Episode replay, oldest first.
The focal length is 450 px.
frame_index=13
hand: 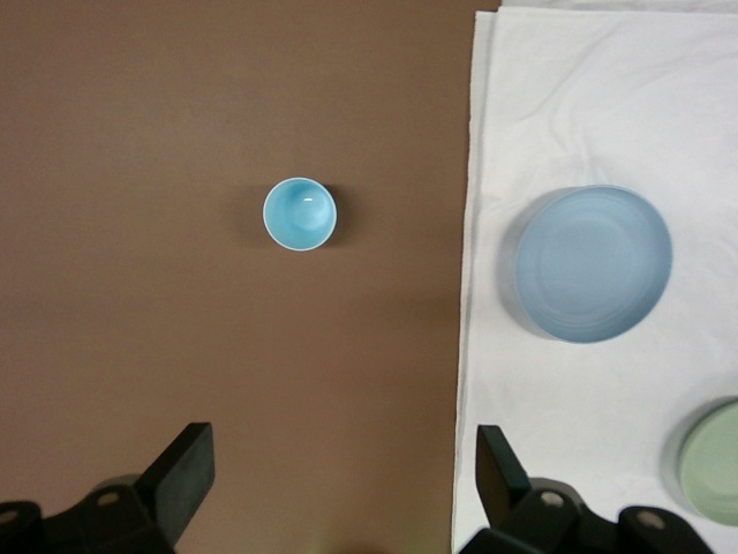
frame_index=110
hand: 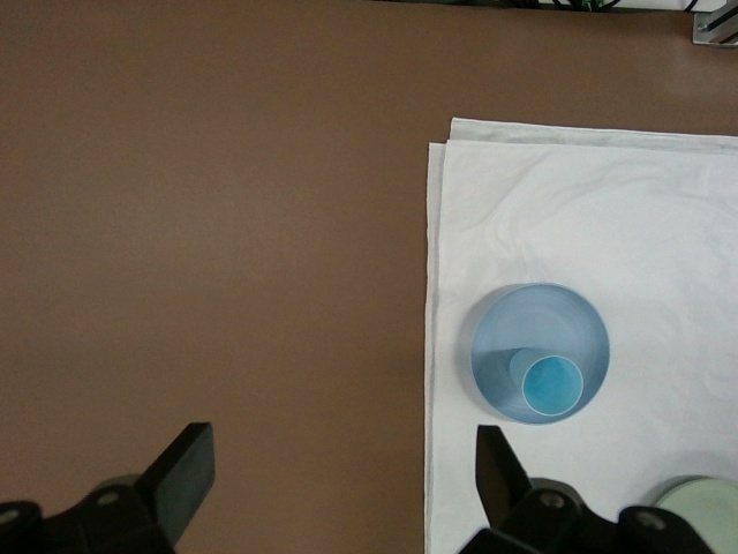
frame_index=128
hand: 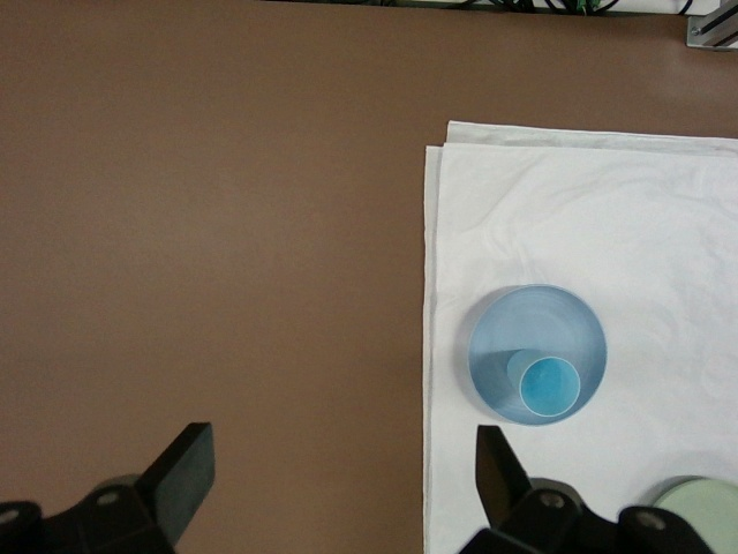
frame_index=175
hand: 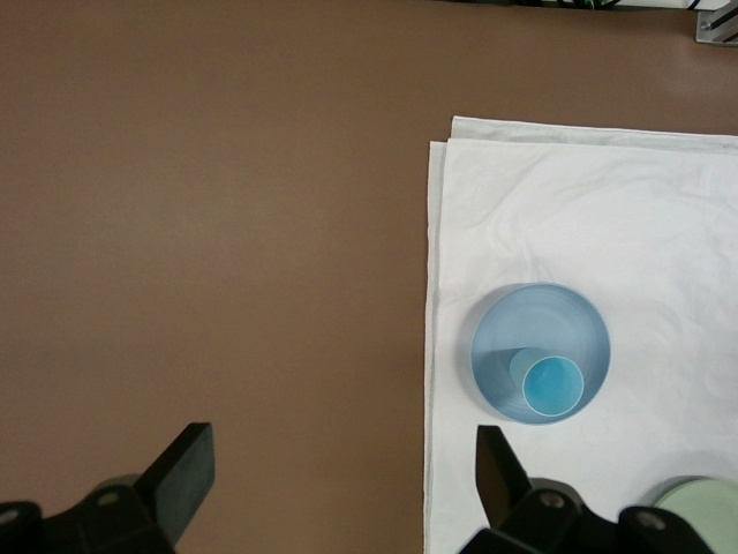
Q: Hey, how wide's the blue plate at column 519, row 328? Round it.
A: 0.20 metres.
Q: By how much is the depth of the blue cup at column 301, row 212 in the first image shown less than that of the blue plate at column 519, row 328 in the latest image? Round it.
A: 0.08 metres.
